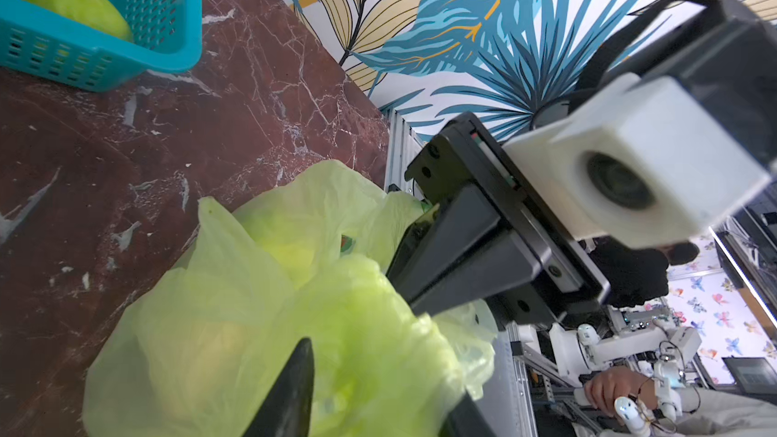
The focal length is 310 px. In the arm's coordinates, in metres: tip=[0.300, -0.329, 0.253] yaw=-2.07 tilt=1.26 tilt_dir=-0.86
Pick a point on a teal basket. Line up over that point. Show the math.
Teal basket: at (20, 27)
Spot straight below the gripper: (124, 386)
Offset right in the picture ≈ -0.138 m
Offset up in the picture ≈ 0.143 m
Picture right, in the arm's axes = (cos(yaw), sin(yaw)) = (cos(-2.07), sin(-2.07)) = (-0.479, -0.878)
Picture up, in the arm's axes = (-sin(yaw), cos(yaw)) = (0.878, -0.479)
Move = offset right × picture right + offset up × picture up = -0.138 × (-0.479, -0.878) + 0.143 × (0.878, -0.479) = (0.192, 0.053) m
Goal = tip + move = (0.300, -0.329) + (0.192, 0.053) = (0.492, -0.276) m
Length of the move = √(0.192² + 0.053²) = 0.199 m
Already lined up (within 0.02 m)? 0.199 ≥ 0.02, so no
